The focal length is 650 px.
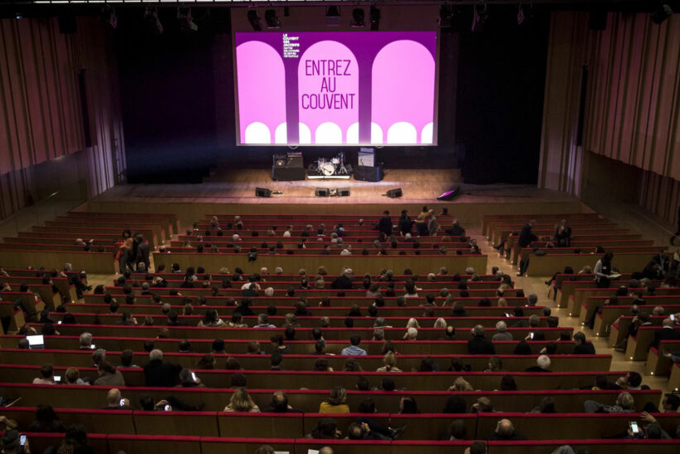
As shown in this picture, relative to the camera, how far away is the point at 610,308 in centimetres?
1002

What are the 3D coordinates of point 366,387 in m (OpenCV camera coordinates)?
(0.27, 1.61, 6.48)

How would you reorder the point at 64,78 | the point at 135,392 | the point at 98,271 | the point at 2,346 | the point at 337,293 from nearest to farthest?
the point at 135,392, the point at 2,346, the point at 337,293, the point at 98,271, the point at 64,78

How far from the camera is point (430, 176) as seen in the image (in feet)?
72.7

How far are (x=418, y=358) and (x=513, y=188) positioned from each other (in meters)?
13.9

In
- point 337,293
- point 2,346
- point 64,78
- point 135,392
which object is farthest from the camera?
point 64,78

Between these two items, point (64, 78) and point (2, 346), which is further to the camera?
point (64, 78)

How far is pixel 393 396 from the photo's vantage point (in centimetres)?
649

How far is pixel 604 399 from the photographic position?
21.9 feet

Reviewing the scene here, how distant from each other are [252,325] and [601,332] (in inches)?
213

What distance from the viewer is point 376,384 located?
23.3ft

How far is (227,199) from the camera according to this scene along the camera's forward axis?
63.7 ft

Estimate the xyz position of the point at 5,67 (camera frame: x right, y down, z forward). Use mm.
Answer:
(-8305, -3952, 16207)

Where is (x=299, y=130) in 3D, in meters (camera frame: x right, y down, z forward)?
(-1.30, -3.07, 20.92)

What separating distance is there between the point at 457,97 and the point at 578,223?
623cm

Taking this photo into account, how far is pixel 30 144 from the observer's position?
17.4 metres

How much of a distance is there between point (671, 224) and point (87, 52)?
17758mm

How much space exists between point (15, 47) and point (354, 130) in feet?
32.1

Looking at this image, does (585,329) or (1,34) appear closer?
(585,329)

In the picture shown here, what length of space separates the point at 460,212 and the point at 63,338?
12951mm

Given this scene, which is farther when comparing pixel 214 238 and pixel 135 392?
pixel 214 238

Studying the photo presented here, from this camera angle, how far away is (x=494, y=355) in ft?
25.5

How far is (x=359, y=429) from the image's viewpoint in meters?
5.60
